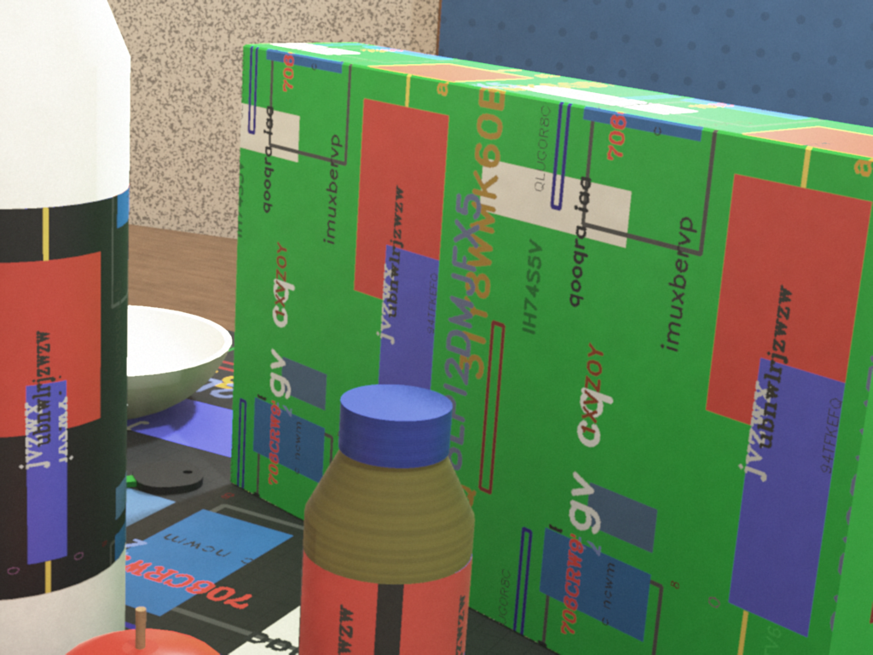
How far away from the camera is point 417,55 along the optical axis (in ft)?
1.820

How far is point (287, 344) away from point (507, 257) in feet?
0.406

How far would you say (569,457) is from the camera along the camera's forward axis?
0.464 metres

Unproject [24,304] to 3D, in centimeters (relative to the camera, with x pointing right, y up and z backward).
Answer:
(-10.8, 0.6, -38.6)

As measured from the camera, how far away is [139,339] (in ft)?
2.387

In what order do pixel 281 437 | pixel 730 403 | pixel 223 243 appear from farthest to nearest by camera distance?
1. pixel 223 243
2. pixel 281 437
3. pixel 730 403

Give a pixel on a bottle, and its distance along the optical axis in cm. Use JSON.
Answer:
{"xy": [388, 533], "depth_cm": 38.1}

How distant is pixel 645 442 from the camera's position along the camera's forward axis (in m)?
0.440

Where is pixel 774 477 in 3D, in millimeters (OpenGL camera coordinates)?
(94, -42, -409)

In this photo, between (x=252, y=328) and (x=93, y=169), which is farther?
(x=252, y=328)

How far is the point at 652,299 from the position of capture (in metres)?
0.431

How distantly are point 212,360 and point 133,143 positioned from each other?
3.579m

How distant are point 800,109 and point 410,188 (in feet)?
3.351

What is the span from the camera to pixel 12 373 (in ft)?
1.279

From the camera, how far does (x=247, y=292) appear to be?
1.886 feet

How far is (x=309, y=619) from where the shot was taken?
39.7 cm

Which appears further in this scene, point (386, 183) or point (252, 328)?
point (252, 328)

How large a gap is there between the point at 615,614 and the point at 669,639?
21mm
